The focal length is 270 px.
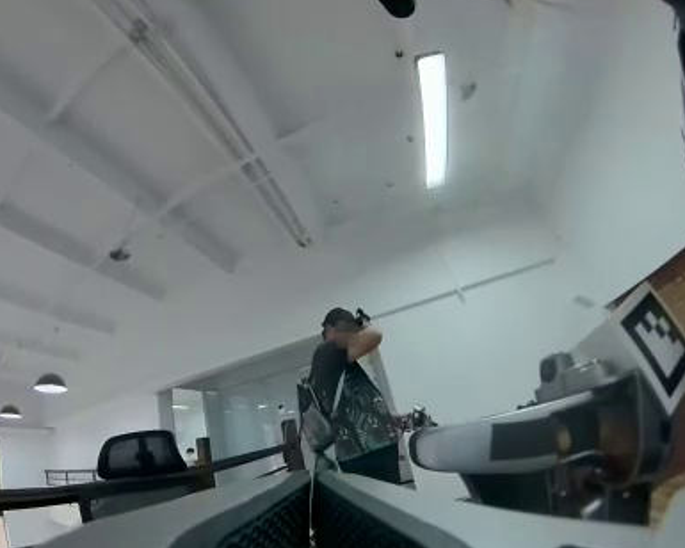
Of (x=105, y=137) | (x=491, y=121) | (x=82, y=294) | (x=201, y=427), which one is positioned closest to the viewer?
(x=105, y=137)

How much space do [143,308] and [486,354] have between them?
522.2 centimetres

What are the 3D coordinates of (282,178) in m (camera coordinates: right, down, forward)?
(-0.583, -0.973, 2.676)

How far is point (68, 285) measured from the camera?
2853 mm

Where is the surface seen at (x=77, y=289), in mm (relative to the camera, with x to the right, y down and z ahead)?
(-4004, -6, 2989)

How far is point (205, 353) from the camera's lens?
3.36 meters

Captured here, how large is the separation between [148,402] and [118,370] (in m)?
1.07

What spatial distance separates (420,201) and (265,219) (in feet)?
6.42

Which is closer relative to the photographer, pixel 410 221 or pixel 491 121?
pixel 491 121

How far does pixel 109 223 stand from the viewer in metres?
2.58

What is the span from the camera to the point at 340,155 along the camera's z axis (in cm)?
276.1

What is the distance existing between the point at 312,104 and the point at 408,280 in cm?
202.6

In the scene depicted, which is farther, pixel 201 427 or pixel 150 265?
pixel 201 427

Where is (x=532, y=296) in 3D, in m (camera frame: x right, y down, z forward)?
(2.126, 0.155, 2.753)

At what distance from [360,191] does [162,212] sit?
220.8 centimetres

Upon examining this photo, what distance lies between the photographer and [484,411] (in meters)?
2.37

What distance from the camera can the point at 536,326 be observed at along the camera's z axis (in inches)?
102.86

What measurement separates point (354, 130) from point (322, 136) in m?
0.30

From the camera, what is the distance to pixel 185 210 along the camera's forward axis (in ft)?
9.45

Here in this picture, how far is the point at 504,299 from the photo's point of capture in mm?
2799

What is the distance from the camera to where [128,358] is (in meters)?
3.67

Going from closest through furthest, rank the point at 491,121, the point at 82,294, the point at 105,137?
the point at 105,137 < the point at 491,121 < the point at 82,294

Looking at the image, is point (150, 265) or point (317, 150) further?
point (150, 265)
